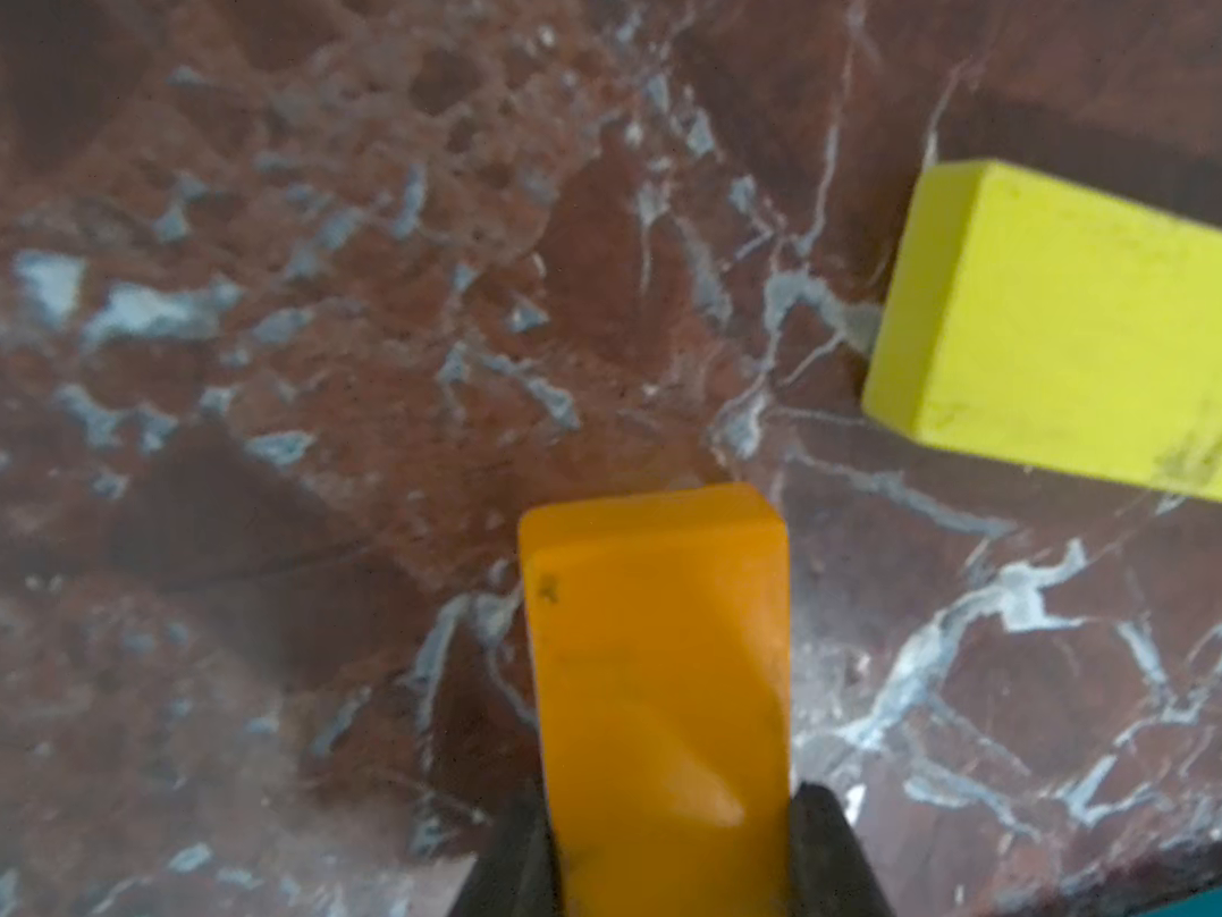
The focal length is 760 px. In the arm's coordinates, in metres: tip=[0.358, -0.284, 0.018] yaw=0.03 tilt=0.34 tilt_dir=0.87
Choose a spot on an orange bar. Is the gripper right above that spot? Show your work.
Orange bar: at (658, 686)
Where the gripper would land: (674, 827)
Gap right in the image ≈ -0.003 m
Gap up in the image ≈ 0.023 m
Image right, in the arm's axes = (cos(yaw), sin(yaw)) = (cos(0.03), sin(0.03)) = (1.000, 0.030)
Image up, in the arm's axes = (-sin(yaw), cos(yaw)) = (-0.030, 1.000)
Move = gap right * image right + gap up * image up = -0.003 * (1.000, 0.030) + 0.023 * (-0.030, 1.000) = (-0.004, 0.023) m
Goal = tip + move = (0.358, -0.284) + (-0.004, 0.023) = (0.354, -0.261) m
Distance to move = sqrt((-0.004)^2 + 0.023^2) = 0.023 m
Lined up (within 0.02 m)? 0.023 >= 0.02, so no
